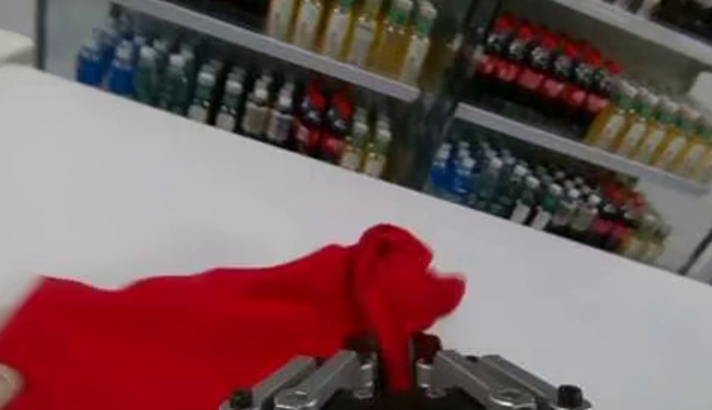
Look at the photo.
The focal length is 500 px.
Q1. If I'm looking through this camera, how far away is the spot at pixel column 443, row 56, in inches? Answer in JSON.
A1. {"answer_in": 49.1}

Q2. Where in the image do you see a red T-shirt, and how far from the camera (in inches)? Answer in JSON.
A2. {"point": [177, 360], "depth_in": 11.0}

